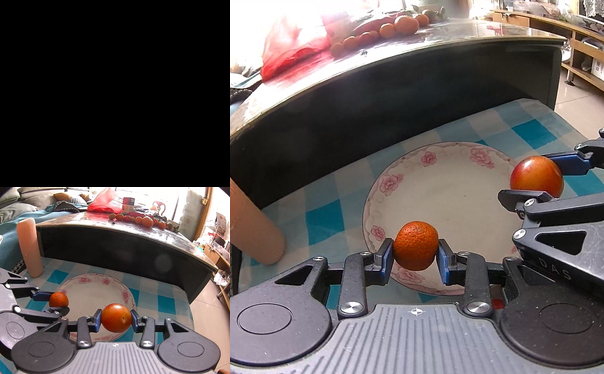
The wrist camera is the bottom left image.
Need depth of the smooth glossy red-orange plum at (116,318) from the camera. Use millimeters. 114
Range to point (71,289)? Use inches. 10.1
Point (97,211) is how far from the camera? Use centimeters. 59.9
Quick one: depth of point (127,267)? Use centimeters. 32.8
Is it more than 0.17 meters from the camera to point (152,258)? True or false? true
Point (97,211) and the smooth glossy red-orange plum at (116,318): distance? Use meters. 0.705
